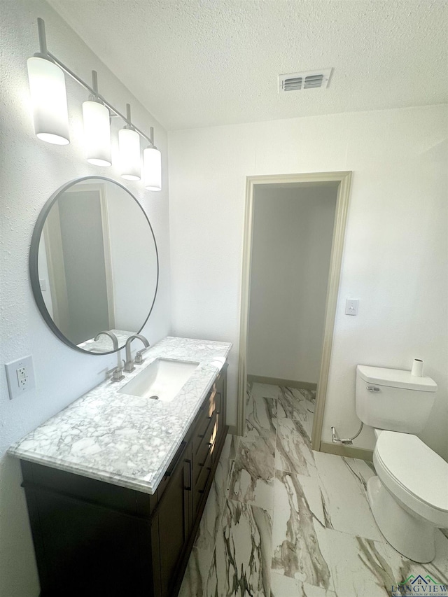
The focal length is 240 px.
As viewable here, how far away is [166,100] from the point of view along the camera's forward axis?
1469 millimetres

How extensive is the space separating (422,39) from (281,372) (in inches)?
111

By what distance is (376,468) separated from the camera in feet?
4.60

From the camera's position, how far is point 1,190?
2.57 ft

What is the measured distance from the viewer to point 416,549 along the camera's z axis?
1.28m

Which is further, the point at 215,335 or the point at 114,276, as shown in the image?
the point at 215,335

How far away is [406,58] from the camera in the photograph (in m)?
1.12

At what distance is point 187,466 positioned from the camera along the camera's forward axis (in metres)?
1.10

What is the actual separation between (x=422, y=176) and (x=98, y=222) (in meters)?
1.97

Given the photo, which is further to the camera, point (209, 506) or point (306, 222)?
point (306, 222)

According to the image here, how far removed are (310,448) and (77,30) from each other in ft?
9.64

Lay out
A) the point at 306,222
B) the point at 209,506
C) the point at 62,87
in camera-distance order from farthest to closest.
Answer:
1. the point at 306,222
2. the point at 209,506
3. the point at 62,87

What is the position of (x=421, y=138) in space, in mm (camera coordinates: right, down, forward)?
(1236, -997, 1493)

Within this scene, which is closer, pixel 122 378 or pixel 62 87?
pixel 62 87

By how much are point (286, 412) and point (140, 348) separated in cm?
170

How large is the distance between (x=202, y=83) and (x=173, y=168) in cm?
66

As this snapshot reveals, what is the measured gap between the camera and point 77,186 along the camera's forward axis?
41.4 inches

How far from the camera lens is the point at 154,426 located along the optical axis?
0.97m

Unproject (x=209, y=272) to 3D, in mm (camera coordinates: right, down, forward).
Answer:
(-118, -212, 1960)

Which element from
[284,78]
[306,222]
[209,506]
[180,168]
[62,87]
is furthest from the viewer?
[306,222]

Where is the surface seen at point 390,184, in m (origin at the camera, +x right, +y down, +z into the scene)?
(1.10, -0.75, 1.57)

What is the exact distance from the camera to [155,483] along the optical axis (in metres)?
0.74

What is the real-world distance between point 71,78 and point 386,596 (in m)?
2.73
